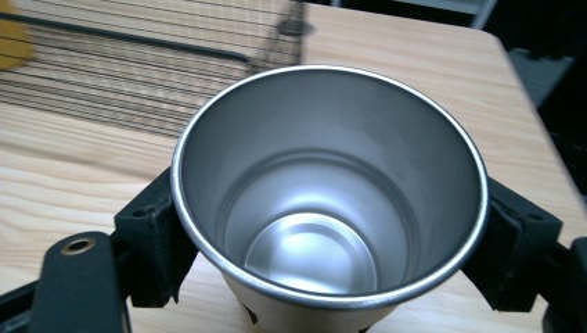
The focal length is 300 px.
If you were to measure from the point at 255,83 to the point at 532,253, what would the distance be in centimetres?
8.3

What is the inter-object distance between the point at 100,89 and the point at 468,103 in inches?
13.11

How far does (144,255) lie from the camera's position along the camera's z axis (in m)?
0.068

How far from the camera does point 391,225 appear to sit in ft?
0.354

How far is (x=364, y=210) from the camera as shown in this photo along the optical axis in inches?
4.70

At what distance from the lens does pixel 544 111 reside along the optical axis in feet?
3.529

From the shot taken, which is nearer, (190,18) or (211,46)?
(211,46)

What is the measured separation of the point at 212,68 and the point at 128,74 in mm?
77

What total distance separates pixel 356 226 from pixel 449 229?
0.051 meters

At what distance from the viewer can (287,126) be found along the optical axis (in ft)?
0.339

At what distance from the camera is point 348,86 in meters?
0.096

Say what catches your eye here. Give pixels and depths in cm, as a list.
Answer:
- steel cup (326, 188): 12.3 cm

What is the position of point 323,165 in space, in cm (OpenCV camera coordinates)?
(1.2, -0.1, 11.7)

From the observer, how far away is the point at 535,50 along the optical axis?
173.3 centimetres

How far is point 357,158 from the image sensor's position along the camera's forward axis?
0.110 meters

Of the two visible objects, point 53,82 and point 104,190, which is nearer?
point 104,190

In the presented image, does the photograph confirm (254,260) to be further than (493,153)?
No

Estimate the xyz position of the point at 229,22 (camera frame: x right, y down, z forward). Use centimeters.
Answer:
(-7.7, -17.7, 36.7)
